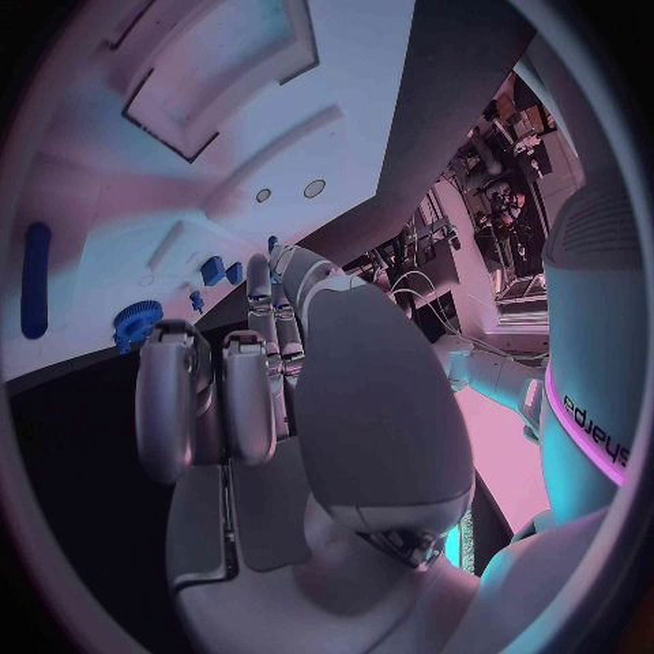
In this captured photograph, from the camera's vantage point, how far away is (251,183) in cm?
10.7

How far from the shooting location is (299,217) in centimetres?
18.8

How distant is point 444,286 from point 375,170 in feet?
4.792

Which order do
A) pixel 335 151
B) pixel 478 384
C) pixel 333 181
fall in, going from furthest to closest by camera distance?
pixel 478 384 → pixel 333 181 → pixel 335 151

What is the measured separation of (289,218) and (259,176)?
0.249ft

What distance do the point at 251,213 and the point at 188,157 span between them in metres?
0.085

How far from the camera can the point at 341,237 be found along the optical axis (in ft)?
1.134

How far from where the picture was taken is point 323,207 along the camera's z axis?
0.639 ft

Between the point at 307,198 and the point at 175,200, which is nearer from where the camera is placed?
the point at 175,200

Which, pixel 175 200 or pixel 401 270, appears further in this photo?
pixel 401 270

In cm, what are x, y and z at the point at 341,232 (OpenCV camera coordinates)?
(3.5, -13.9, 31.9)

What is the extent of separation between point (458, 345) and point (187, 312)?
1.941 feet

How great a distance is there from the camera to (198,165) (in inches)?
2.95

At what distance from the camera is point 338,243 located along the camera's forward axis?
36.6 cm

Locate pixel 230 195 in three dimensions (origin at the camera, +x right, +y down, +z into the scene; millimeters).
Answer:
(-64, -73, 106)

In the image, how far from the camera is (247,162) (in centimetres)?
9.4

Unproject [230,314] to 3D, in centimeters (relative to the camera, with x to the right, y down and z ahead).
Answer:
(-23.7, -2.6, 44.2)

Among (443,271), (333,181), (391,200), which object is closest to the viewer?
(333,181)

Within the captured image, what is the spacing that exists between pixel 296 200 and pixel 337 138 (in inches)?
2.45

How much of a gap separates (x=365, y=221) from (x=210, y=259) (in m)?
0.283

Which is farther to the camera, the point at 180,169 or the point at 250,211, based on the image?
the point at 250,211

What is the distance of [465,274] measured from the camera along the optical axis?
2.558 meters

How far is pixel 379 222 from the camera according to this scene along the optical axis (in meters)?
0.377
